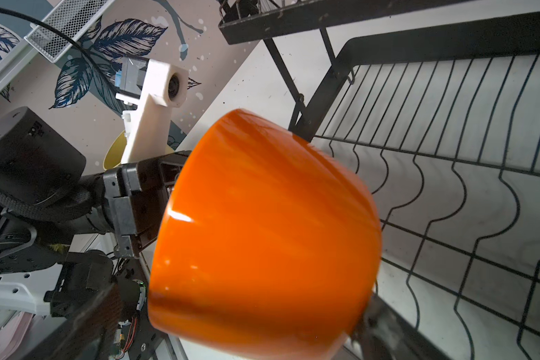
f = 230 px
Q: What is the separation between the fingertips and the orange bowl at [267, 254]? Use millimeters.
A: around 31 mm
